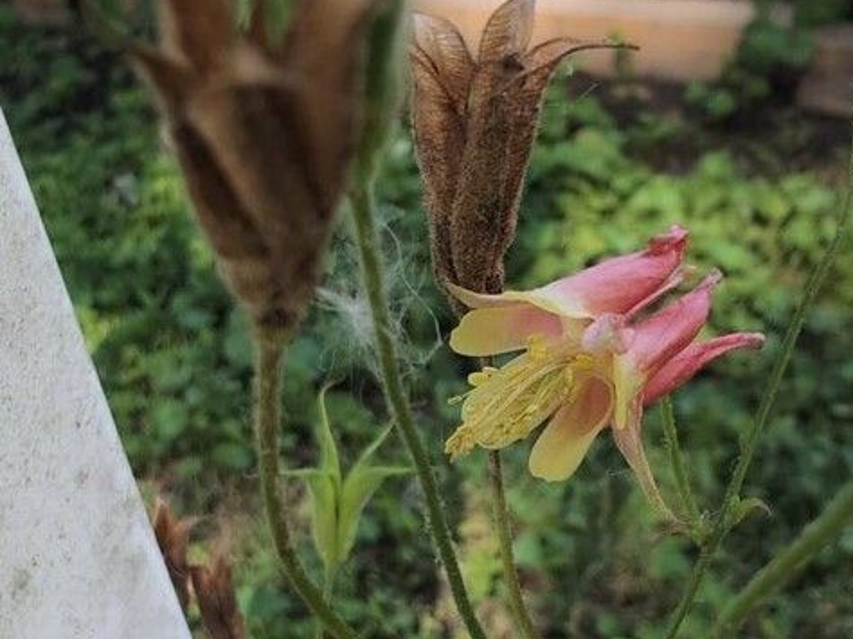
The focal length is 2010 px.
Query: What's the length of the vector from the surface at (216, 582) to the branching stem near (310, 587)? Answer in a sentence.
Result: It's about 10.1 centimetres.
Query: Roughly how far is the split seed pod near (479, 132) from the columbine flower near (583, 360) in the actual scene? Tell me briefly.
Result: Around 2.6 centimetres, point to point.
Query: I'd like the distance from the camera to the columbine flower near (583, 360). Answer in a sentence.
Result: That's 19.0 centimetres.
